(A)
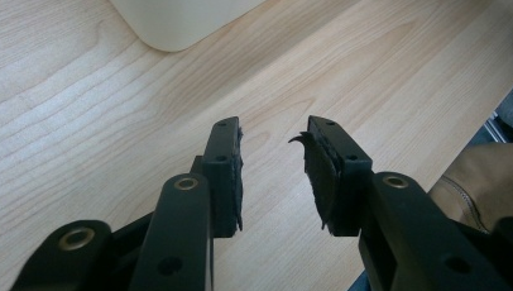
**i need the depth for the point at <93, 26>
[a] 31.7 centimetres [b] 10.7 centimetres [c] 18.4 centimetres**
[c]

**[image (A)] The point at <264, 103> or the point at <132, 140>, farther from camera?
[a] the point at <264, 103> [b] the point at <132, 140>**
[a]

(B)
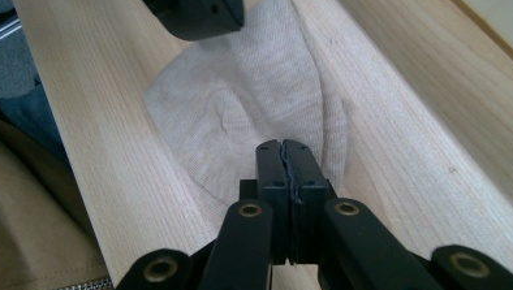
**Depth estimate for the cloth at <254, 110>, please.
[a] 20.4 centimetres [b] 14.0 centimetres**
[b]

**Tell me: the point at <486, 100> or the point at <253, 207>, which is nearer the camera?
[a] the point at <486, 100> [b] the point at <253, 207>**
[b]

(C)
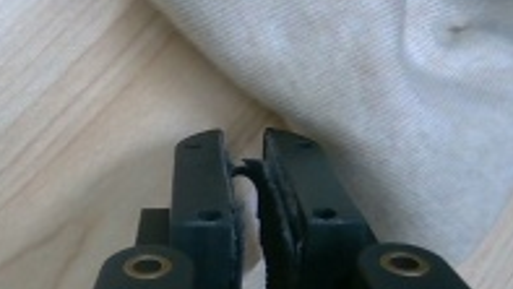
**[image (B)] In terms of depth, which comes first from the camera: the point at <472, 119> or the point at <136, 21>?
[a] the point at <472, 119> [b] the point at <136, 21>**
[a]

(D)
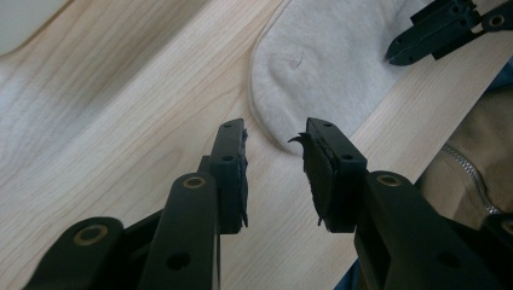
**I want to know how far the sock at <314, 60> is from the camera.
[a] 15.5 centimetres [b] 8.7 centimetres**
[a]

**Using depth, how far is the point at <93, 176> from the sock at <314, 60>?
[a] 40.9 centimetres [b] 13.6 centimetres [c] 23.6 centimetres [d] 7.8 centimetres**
[b]

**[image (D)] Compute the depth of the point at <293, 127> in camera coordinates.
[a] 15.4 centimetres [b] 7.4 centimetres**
[a]

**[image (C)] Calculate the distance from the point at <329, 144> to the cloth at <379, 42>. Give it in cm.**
1.7 centimetres

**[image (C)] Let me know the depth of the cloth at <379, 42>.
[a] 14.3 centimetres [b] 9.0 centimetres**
[b]

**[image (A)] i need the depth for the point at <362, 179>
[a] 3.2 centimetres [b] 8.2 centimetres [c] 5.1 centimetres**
[b]

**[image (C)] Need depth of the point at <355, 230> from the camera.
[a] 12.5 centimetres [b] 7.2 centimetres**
[b]

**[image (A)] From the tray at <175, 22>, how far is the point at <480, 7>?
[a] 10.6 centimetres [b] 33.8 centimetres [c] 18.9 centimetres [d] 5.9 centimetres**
[b]

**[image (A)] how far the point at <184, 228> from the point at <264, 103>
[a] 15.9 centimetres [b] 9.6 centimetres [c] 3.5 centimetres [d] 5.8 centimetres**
[a]

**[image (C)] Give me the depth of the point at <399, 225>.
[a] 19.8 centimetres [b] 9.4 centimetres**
[b]

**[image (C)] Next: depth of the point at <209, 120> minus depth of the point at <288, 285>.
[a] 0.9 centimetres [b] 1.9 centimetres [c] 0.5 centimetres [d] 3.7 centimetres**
[d]

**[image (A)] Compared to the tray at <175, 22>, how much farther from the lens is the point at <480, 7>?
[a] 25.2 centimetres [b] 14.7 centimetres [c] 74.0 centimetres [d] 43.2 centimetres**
[b]

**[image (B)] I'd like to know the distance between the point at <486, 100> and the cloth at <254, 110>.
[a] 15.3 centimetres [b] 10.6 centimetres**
[b]

